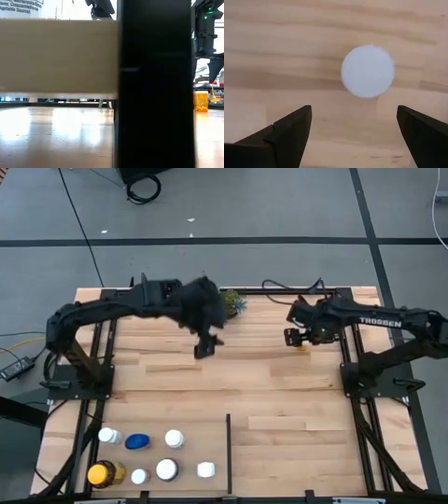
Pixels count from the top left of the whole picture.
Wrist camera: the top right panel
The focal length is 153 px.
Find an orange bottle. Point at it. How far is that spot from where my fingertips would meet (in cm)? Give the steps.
Where the fingertips would meet: at (356, 111), depth: about 10.9 cm
Orange bottle: at (367, 71), depth: about 13.0 cm
Ahead = object depth - fingertip depth = 13.0 - 10.9 = 2.1 cm
Right of the fingertips: about 1.2 cm
Down from the fingertips: about -3.1 cm
Straight-line distance = sqrt(ahead^2 + right^2 + down^2) = sqrt(2.1^2 + 1.2^2 + (-3.1)^2) = 3.9 cm
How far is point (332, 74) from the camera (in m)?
0.200
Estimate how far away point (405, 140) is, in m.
0.096
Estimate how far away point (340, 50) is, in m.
0.192
